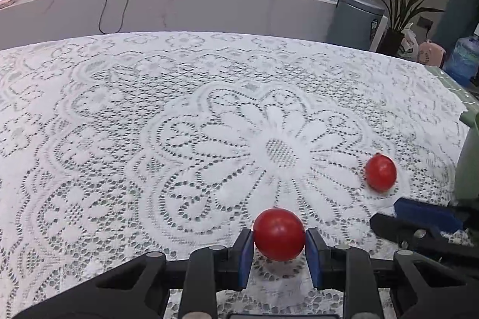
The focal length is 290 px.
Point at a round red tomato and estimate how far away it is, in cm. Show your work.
Location: (277, 229)
Edge pixels: (278, 208), (278, 261)
Apparent span = 261 - 208 = 53 px
Physical span: about 2.8 cm
Distance from the camera = focal length * physical span / apparent span = 290 * 2.8 / 53 = 15.3 cm
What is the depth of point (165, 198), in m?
0.194
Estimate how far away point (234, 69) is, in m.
0.352
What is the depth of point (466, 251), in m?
0.120
